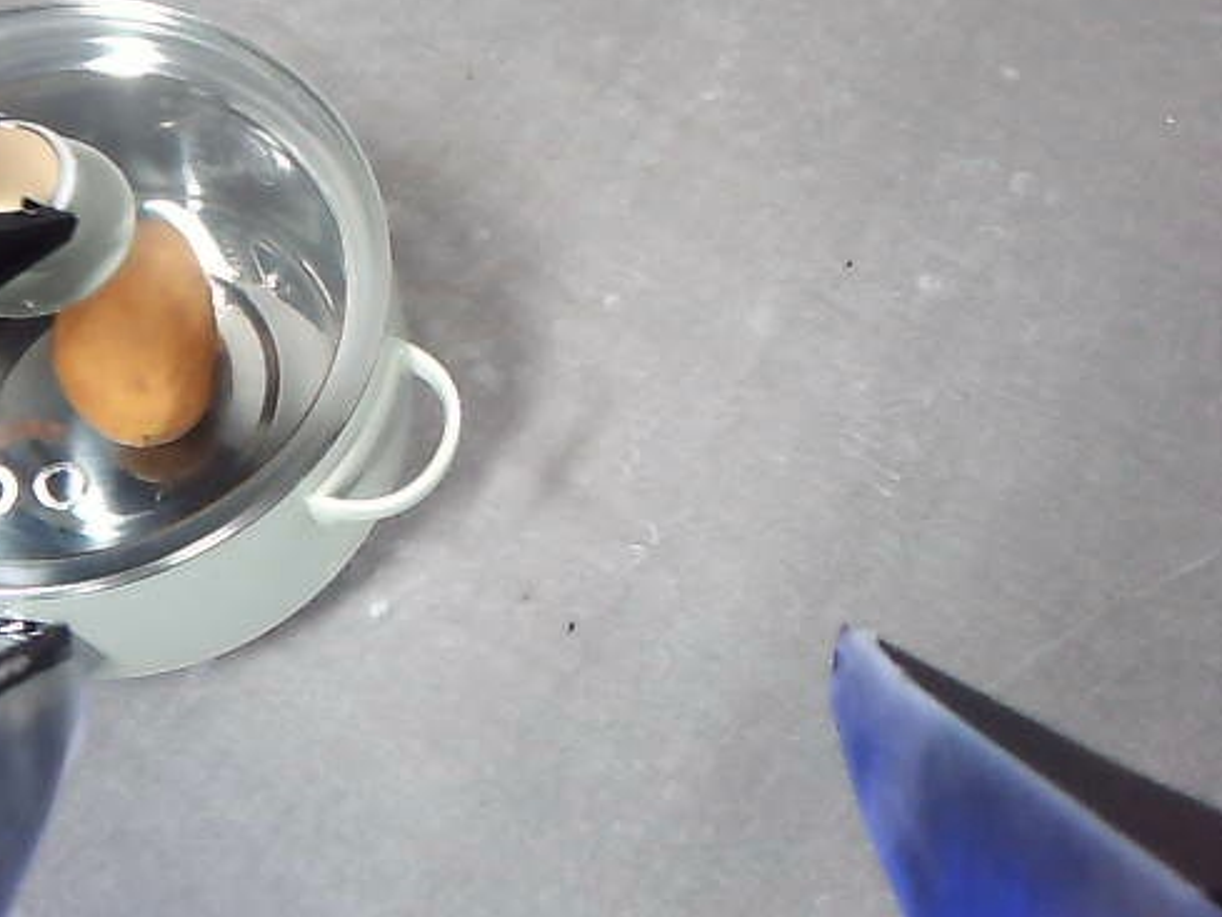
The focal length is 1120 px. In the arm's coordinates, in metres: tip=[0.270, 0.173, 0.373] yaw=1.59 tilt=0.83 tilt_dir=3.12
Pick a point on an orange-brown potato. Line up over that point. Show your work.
Orange-brown potato: at (136, 331)
Where the gripper would land: (407, 895)
Error right in the picture ~ -0.112 m
Error up in the picture ~ 0.192 m
Picture right, in the arm's axes = (cos(yaw), sin(yaw)) = (cos(1.59), sin(1.59)) = (-0.019, 1.000)
Picture up, in the arm's axes = (-sin(yaw), cos(yaw)) = (-1.000, -0.019)
Move = error right * picture right + error up * picture up = -0.112 * (-0.019, 1.000) + 0.192 * (-1.000, -0.019) = (-0.190, -0.116) m
New position = tip + move = (0.270, 0.173) + (-0.190, -0.116) = (0.080, 0.057) m
Length of the move = sqrt((-0.190)**2 + (-0.116)**2) = 0.223 m
Lined up already (within 0.02 m)? 0.223 >= 0.02, so no
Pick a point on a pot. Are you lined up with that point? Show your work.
Pot: at (243, 593)
Where the gripper would land: (407, 895)
Error right in the picture ~ -0.066 m
Error up in the picture ~ 0.097 m
Picture right, in the arm's axes = (cos(yaw), sin(yaw)) = (cos(1.59), sin(1.59)) = (-0.019, 1.000)
Picture up, in the arm's axes = (-sin(yaw), cos(yaw)) = (-1.000, -0.019)
Move = error right * picture right + error up * picture up = -0.066 * (-0.019, 1.000) + 0.097 * (-1.000, -0.019) = (-0.096, -0.068) m
New position = tip + move = (0.270, 0.173) + (-0.096, -0.068) = (0.174, 0.105) m
Length of the move = sqrt((-0.096)**2 + (-0.068)**2) = 0.118 m
Lined up (within 0.02 m)? 0.118 >= 0.02, so no
